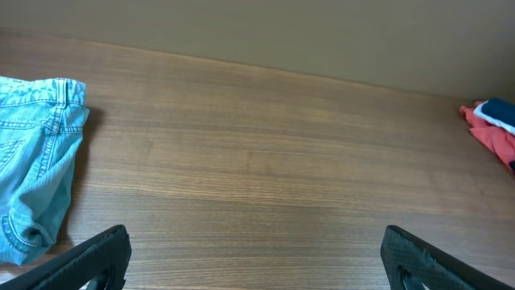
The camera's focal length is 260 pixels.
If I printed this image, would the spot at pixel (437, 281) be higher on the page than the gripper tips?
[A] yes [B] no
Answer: B
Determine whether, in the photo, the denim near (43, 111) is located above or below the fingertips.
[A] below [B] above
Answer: B
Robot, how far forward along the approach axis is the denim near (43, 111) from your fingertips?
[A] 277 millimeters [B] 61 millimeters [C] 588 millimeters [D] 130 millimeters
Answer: A
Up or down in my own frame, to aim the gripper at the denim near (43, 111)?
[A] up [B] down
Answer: B
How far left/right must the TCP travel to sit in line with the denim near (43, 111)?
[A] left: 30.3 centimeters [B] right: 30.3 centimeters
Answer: A
